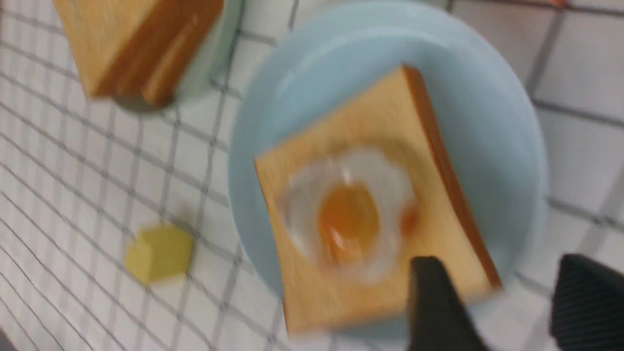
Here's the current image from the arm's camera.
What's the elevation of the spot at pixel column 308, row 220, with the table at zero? 5.3 cm
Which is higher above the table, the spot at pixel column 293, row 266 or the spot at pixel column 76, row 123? the spot at pixel column 293, row 266
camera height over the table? 21.7 cm
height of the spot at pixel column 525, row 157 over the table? 1.5 cm
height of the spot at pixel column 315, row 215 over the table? 5.3 cm
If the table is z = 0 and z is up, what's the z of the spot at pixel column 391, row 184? 4.4 cm
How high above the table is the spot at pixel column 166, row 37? 3.9 cm
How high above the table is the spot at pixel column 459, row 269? 3.6 cm
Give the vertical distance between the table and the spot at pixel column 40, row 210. 0.0 cm
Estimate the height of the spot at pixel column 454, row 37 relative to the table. 2.5 cm
